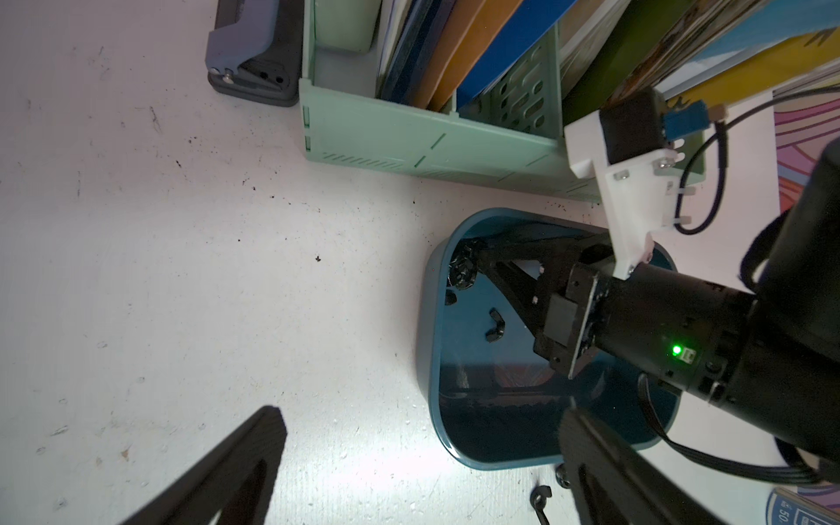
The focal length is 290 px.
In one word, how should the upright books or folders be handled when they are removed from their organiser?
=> Carefully
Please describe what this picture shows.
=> A black robotic arm reaches into a blue container on a scuffed white surface, near a pale green organiser filled with books or folders.
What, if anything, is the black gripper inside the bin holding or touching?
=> A small, dark, shiny object
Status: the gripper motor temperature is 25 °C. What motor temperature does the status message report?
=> 25 °C
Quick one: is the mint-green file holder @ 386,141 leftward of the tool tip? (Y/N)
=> Y
